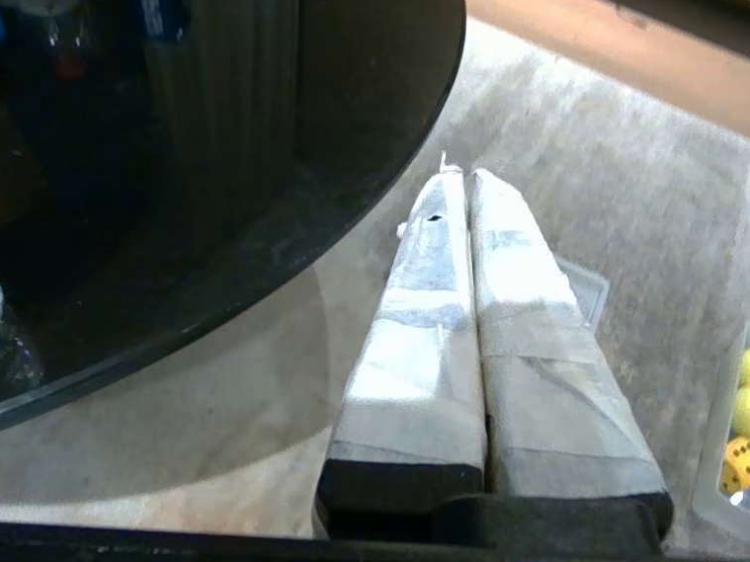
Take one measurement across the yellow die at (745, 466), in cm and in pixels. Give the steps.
Real size ≈ 5.9 cm
Opposite edges: (745, 437), (745, 489)
Size in pixels = 489 − 437 = 52 px
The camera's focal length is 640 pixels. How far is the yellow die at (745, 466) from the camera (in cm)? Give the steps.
Depth = focal length × real size / size in pixels = 640 × 5.9 / 52 = 72.6 cm
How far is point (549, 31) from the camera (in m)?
1.420
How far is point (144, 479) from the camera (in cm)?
69.1
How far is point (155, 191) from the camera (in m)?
0.392
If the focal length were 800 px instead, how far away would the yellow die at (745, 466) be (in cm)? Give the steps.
Depth = focal length × real size / size in pixels = 800 × 5.9 / 52 = 90.8 cm
